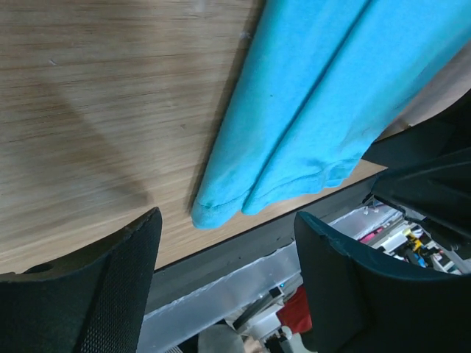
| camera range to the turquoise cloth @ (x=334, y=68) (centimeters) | 13 |
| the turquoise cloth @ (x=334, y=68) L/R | right |
